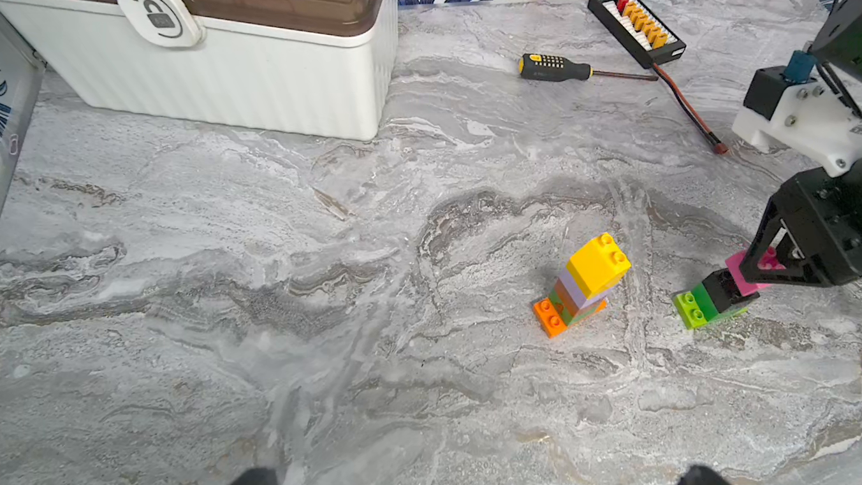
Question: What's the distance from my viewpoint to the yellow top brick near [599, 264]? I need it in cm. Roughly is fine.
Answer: 32 centimeters

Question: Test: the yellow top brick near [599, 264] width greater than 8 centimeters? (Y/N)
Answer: N

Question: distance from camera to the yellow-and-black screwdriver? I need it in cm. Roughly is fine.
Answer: 53 centimeters

